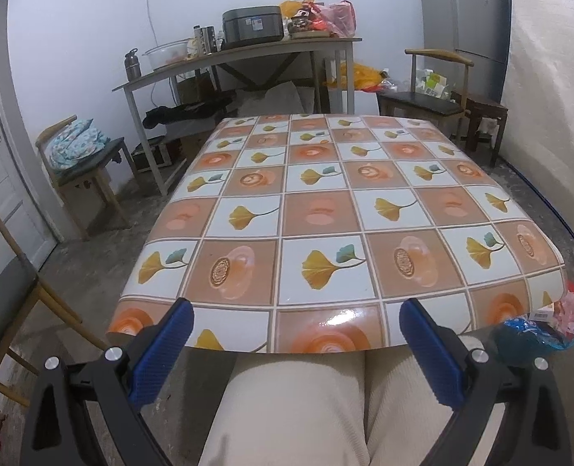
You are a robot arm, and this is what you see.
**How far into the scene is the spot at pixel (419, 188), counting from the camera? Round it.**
Close to 37 cm.

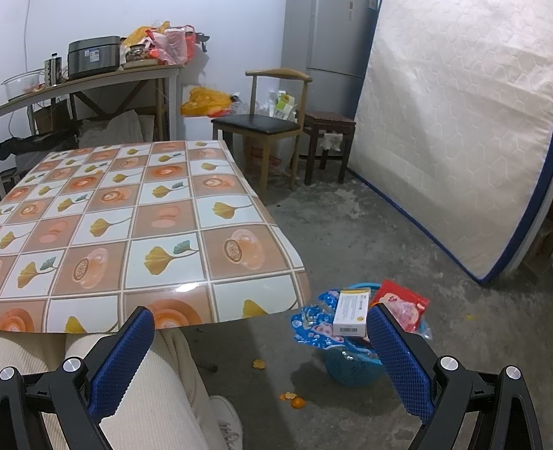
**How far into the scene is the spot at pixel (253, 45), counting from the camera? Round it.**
Close to 210 cm.

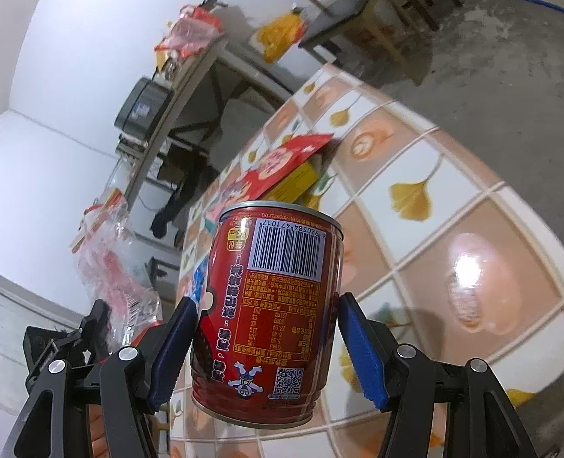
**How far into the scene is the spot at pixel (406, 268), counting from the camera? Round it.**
Close to 19 cm.

